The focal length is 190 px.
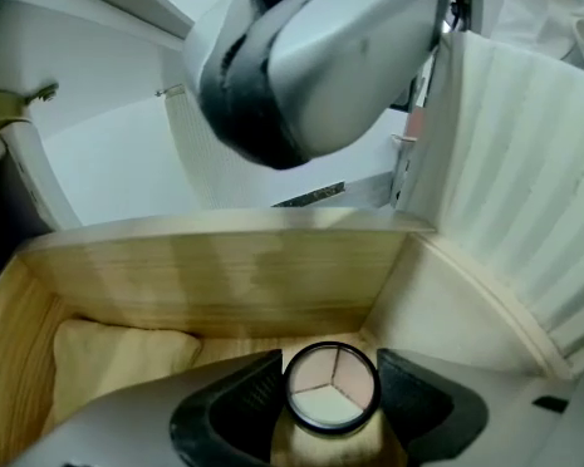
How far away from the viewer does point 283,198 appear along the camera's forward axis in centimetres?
108.1

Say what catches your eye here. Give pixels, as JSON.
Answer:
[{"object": "open wooden drawer", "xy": [219, 276]}, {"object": "pale cloth", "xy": [118, 353]}, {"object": "small round makeup compact", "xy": [330, 384]}]

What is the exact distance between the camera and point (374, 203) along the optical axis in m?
1.376

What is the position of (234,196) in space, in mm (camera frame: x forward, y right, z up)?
(610, -185, 119)

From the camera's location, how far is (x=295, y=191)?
3.598 ft

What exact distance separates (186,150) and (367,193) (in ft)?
3.905

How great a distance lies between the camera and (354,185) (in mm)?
1272

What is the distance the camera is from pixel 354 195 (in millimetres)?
1294

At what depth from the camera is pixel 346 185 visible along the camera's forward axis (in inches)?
49.03

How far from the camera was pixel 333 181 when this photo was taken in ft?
3.897

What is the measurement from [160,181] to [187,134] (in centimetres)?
39.3

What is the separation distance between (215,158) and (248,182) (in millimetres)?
124

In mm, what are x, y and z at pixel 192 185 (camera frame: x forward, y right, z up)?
(585, -315, 155)

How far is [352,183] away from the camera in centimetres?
126.5
